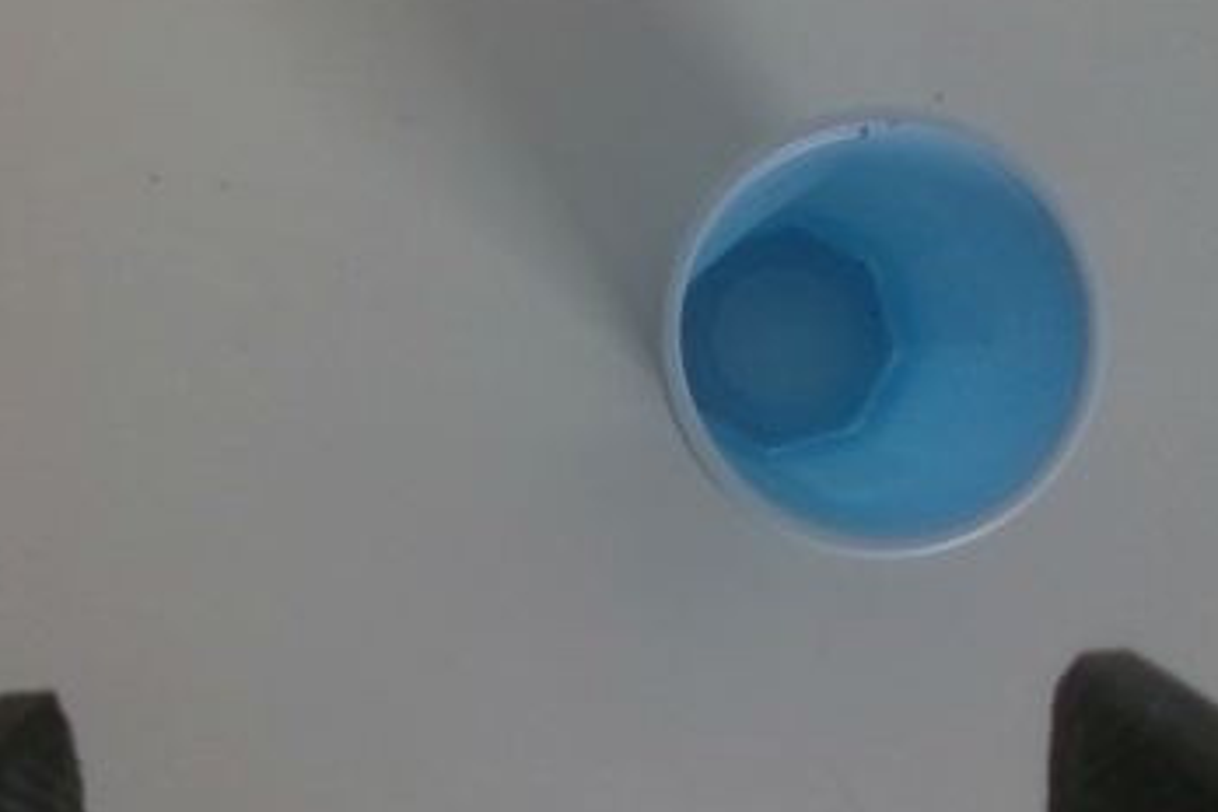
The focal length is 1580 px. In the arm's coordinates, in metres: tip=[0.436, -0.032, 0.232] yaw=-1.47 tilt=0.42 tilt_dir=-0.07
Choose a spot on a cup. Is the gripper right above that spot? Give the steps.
Cup: at (880, 351)
Going straight down, the gripper lands at: (492, 561)
Error right in the picture: about 0.080 m
Error up in the picture: about 0.039 m
Picture right, in the arm's axes = (cos(yaw), sin(yaw)) = (cos(-1.47), sin(-1.47)) = (0.101, -0.995)
Picture up, in the arm's axes = (-sin(yaw), cos(yaw)) = (0.995, 0.101)
Move = error right * picture right + error up * picture up = 0.080 * (0.101, -0.995) + 0.039 * (0.995, 0.101) = (0.047, -0.076) m
Goal = tip + move = (0.436, -0.032) + (0.047, -0.076) = (0.483, -0.108) m
Length of the move = sqrt(0.047^2 + (-0.076)^2) = 0.089 m
Lined up (within 0.02 m)? 0.089 >= 0.02, so no
